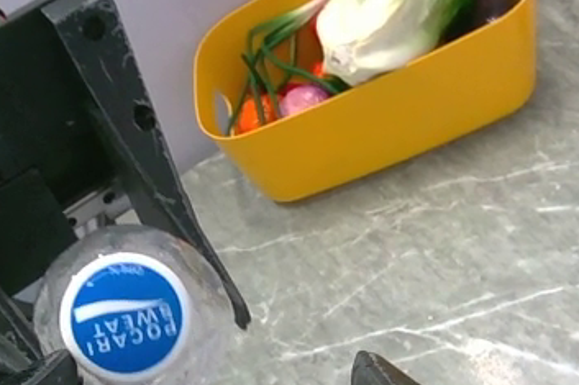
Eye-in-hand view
1. Taking image rows numbered from the bottom, is the row of the blue cap at pixel 143,287 minus the row of the blue-labelled bottle at pixel 132,357 negative or positive?
Positive
2. Looking at a transparency of this image from the side where it reads correctly, is the blue-labelled bottle at pixel 132,357 to the right or left?
Left
3. If the photo were flipped upside down, which of the blue-labelled bottle at pixel 132,357 or the blue cap at pixel 143,287 would end up nearer the bottom edge?
The blue cap
